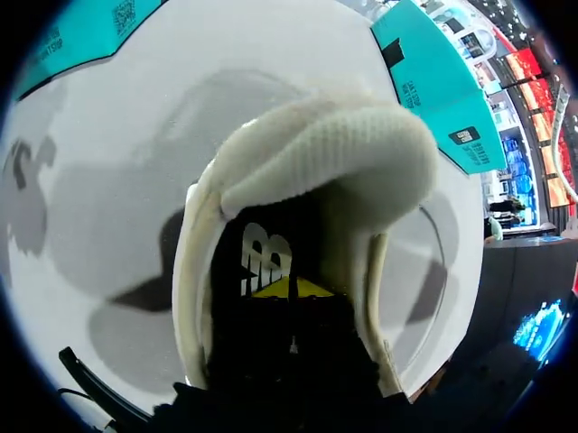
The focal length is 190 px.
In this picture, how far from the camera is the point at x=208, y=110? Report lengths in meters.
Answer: 0.130
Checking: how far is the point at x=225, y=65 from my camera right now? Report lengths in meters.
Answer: 0.137
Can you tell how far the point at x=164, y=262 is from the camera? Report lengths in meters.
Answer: 0.111
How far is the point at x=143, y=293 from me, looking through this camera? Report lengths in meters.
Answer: 0.101
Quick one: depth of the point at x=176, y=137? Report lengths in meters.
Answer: 0.120
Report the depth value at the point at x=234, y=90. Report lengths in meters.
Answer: 0.139
